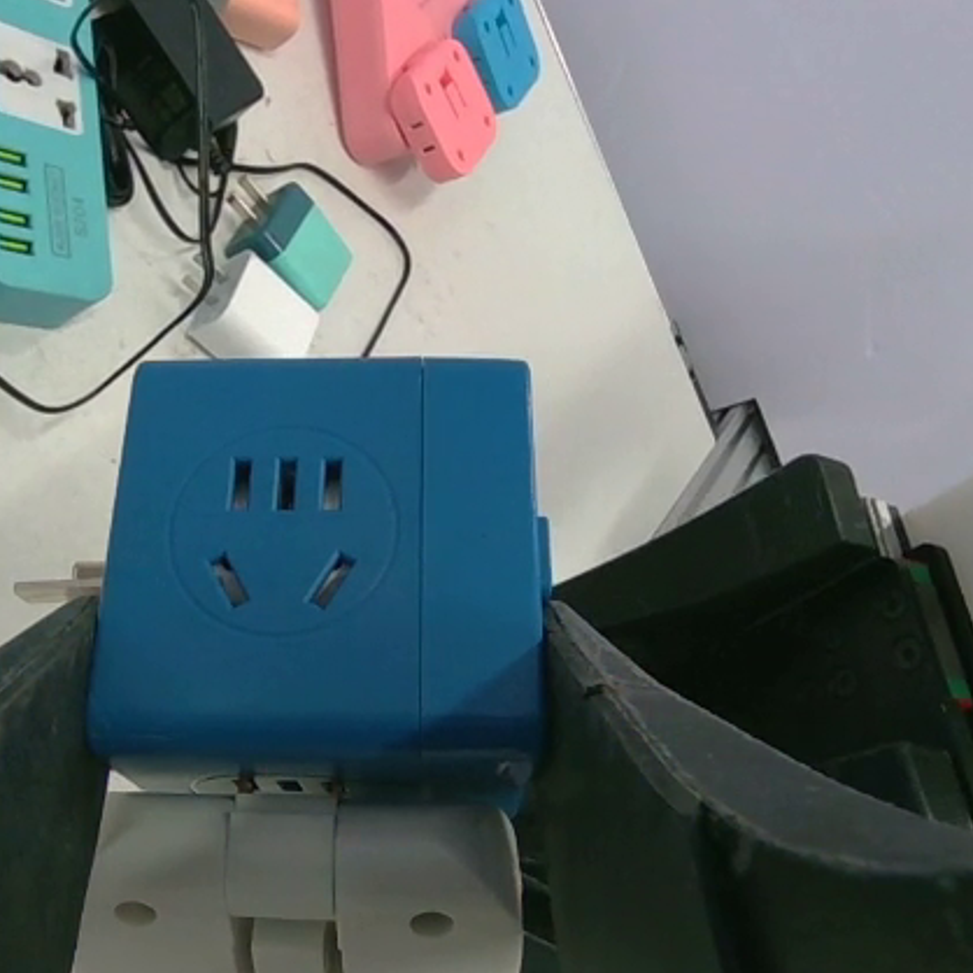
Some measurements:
the blue cube socket at (x=322, y=599) physical width (inches): 2.3
camera depth of the white plug block at (x=254, y=320) (inches): 16.0
